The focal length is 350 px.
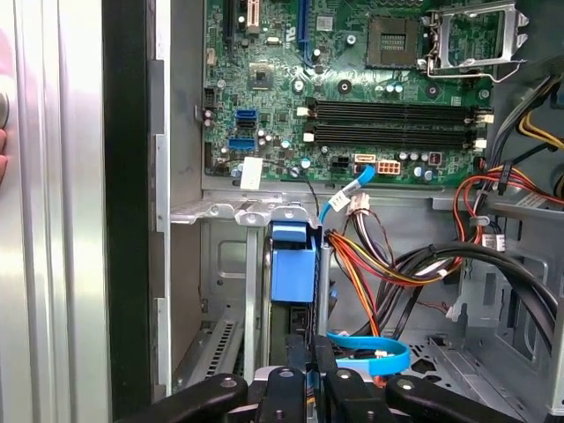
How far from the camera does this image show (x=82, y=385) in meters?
0.357

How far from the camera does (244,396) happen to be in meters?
0.104

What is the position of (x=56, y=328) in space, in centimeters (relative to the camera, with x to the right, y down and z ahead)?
(-22.8, 11.4, 34.9)

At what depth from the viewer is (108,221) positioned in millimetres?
155

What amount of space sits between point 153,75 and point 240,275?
216mm

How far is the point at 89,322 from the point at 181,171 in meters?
0.206

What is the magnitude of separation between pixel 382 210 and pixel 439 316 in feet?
0.392

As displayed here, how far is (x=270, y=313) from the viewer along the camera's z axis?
180 mm

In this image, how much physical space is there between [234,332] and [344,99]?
0.221 meters

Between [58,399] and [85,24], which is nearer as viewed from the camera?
[85,24]

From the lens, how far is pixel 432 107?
29.0cm

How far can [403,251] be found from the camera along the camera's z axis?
32.2cm

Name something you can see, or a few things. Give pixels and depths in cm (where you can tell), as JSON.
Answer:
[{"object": "disk", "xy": [293, 269], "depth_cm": 17.2}, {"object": "blue flat cable", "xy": [395, 359]}]

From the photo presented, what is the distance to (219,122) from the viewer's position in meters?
0.300

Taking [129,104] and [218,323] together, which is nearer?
[129,104]

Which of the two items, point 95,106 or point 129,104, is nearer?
point 129,104

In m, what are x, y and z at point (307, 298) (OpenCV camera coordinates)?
(0.013, 0.041, 0.174)

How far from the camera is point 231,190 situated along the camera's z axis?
0.315 m
